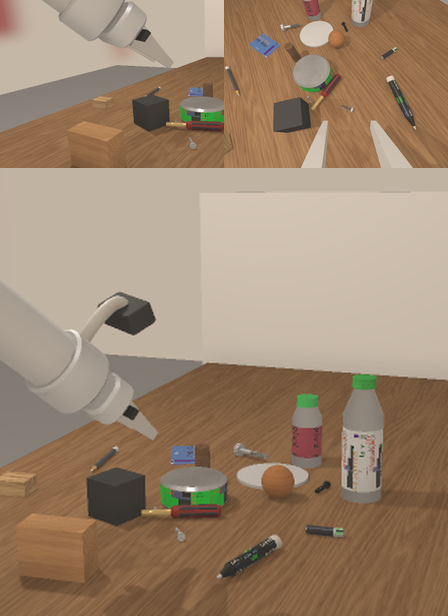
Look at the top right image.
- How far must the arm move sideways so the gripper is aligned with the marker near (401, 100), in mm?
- Right by 114 mm
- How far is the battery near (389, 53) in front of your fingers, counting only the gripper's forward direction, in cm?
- 20.9 cm
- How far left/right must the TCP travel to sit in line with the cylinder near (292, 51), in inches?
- Left by 4.6 in
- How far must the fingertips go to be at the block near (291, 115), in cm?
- 13.5 cm
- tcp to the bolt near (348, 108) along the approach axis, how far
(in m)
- 0.120 m
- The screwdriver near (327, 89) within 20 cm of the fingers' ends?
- Yep
